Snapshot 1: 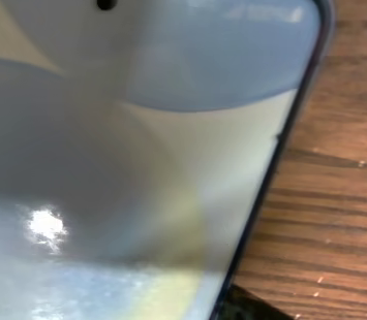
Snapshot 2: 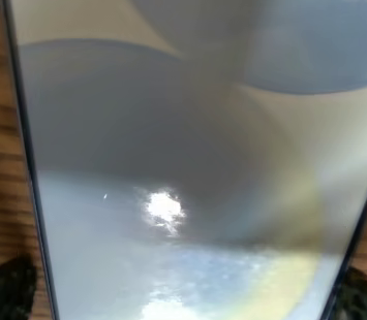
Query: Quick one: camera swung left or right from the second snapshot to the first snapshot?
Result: Right
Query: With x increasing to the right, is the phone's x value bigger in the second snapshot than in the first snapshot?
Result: Yes
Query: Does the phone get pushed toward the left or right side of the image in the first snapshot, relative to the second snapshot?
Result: Left
